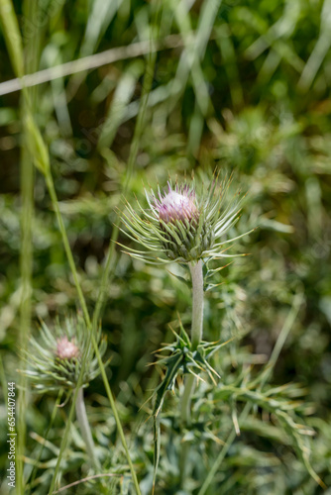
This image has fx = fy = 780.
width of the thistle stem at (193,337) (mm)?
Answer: 5 mm.
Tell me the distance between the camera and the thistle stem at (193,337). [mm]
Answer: 380 mm.
